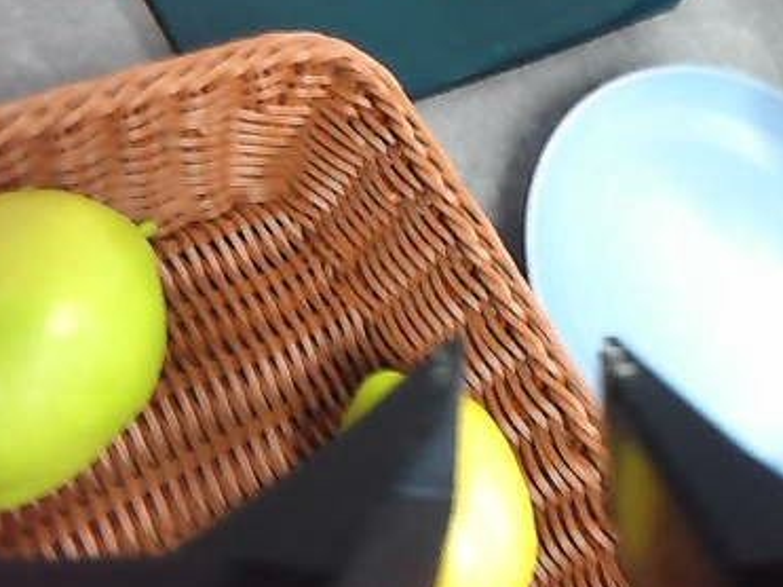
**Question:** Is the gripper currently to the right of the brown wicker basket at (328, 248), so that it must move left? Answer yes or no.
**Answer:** yes

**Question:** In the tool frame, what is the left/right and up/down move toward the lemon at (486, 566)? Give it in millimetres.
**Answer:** The alignment correction needed for the lemon at (486, 566) in the end effector's frame is 14 mm to the left and 122 mm down.

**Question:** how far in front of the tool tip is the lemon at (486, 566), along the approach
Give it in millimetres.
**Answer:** Roughly 105 mm ahead of the tips.

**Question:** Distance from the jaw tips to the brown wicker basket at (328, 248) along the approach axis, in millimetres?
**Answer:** Around 209 mm forward.

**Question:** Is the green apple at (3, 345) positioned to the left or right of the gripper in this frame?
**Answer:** Left.

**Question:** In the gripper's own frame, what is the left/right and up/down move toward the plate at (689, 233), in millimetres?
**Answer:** Aligning the claw with the plate at (689, 233) in the gripper frame takes 70 mm to the right and 105 mm down.

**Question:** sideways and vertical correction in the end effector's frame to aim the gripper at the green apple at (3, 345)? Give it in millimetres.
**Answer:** To line the gripper up with the green apple at (3, 345) in its own frame, it should move 123 mm to the left and 43 mm down.

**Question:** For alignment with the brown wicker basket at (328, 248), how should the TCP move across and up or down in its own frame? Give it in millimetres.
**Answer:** Shift 75 mm to the left and 74 mm down.

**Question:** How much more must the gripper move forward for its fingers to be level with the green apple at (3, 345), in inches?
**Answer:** Around 3.5 in forward.

